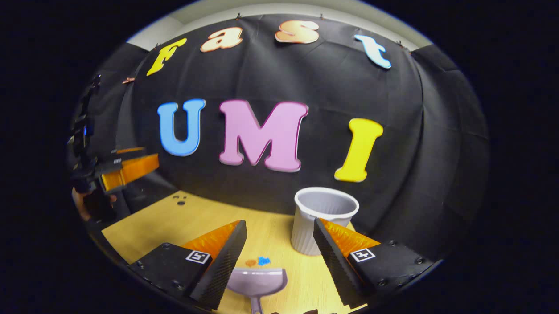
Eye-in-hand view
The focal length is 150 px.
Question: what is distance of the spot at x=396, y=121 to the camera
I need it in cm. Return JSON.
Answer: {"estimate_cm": 53.3}

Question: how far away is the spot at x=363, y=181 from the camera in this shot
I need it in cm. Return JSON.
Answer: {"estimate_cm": 62.0}

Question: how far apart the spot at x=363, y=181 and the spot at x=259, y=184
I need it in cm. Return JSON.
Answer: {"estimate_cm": 52.8}

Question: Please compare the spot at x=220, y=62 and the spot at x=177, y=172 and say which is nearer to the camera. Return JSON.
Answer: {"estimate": "spot at x=220, y=62"}

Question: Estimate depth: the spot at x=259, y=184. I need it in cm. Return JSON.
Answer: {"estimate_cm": 67.0}

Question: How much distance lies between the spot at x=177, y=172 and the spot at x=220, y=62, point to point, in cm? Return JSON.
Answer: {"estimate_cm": 74.1}

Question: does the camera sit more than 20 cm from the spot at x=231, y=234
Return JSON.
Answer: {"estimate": false}

